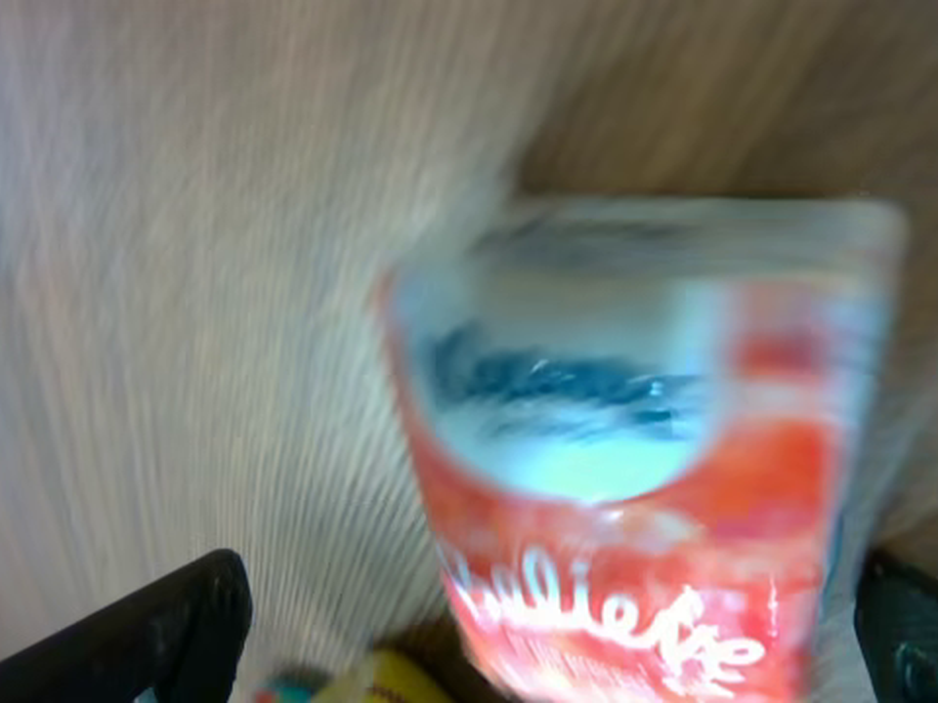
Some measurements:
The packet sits 1.8 inches from the gripper's fingertips.
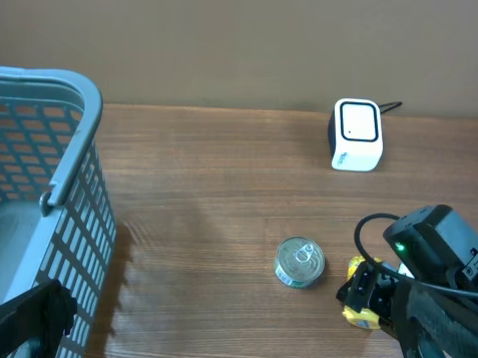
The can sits 17.1 inches from the gripper's fingertips.
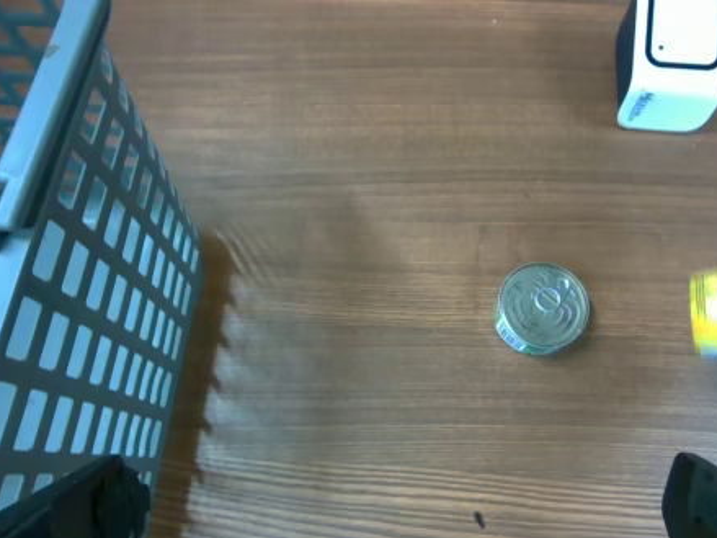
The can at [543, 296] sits 14.5 inches from the gripper's fingertips.
